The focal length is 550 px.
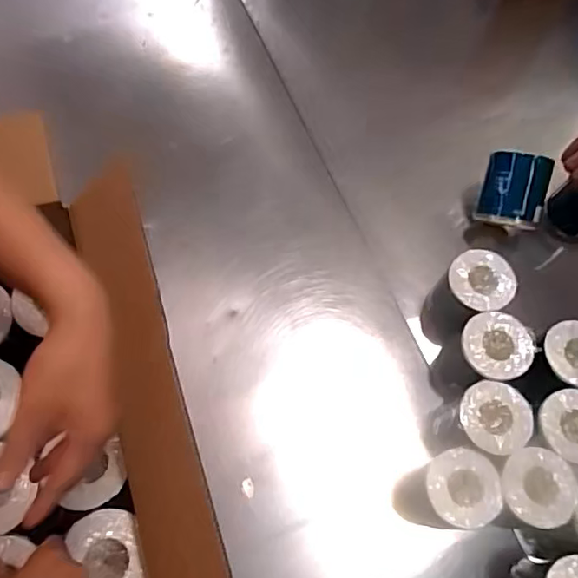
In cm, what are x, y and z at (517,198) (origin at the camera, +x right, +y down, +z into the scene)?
(33.8, -13.3, 84.6)

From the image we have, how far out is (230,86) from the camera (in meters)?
1.034

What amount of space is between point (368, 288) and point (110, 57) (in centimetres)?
68.5

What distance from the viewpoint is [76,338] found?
1.156 feet

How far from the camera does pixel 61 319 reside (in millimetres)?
353

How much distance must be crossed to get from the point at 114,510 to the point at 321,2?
1.201 meters

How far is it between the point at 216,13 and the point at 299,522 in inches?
36.35

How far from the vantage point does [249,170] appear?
0.985 m

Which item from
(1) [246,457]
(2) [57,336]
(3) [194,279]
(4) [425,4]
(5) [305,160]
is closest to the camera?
(2) [57,336]

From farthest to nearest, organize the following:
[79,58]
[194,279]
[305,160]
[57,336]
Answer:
[79,58]
[305,160]
[194,279]
[57,336]

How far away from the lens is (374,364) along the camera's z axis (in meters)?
0.836

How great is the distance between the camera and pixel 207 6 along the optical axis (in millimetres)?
1079

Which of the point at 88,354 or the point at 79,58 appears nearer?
the point at 88,354

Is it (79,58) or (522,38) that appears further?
(522,38)

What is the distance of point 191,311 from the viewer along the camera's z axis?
861 mm

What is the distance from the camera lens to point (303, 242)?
924 millimetres

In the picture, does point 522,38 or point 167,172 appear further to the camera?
point 522,38

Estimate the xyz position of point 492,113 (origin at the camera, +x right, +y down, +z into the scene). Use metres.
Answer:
(0.378, -0.326, 1.069)

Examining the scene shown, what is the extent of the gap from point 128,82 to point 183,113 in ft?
0.416

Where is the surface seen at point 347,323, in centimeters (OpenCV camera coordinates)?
(9.0, 5.4, 85.6)

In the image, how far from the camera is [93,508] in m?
0.530

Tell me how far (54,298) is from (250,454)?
19.55 inches

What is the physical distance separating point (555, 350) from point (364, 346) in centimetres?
25.8
